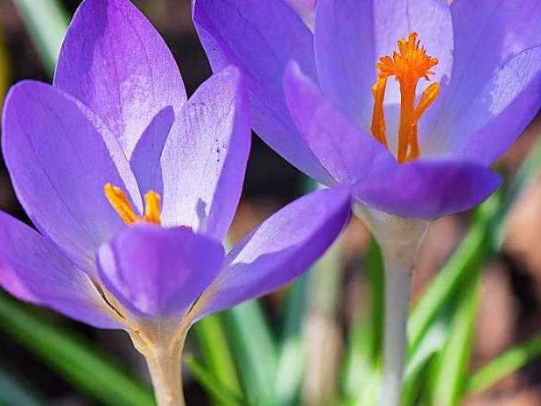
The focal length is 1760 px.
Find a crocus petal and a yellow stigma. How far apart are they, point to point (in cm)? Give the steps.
Crocus petal: pixel (258, 56), depth ≈ 23.1 cm
Yellow stigma: pixel (407, 81), depth ≈ 23.3 cm
Difference across the image ≈ 2.0 cm
Depth difference = 23.3 − 23.1 = 0.2 cm
Distance = √(difference across the image² + depth difference²) = √(2.0² + 0.2²) = 2.0 cm
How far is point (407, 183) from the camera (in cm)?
20.9
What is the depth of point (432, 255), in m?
0.38
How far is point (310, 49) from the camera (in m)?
0.24
